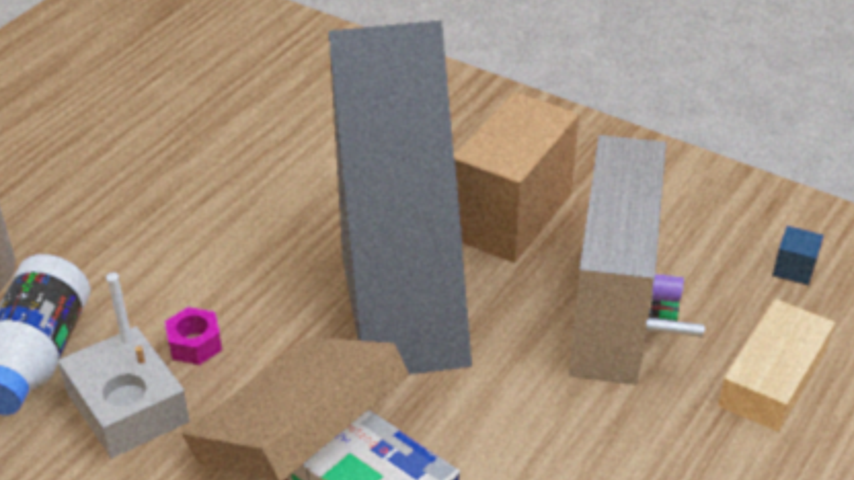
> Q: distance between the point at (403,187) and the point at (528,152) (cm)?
11
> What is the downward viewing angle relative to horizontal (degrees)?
41
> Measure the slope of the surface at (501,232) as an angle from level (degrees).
90
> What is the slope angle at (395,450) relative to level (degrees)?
0
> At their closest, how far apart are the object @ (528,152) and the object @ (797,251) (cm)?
15
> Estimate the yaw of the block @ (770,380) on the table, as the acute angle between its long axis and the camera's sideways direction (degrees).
58
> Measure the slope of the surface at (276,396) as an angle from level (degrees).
31
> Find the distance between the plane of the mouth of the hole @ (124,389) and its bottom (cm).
1
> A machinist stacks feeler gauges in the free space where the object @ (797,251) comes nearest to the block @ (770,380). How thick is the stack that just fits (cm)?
5
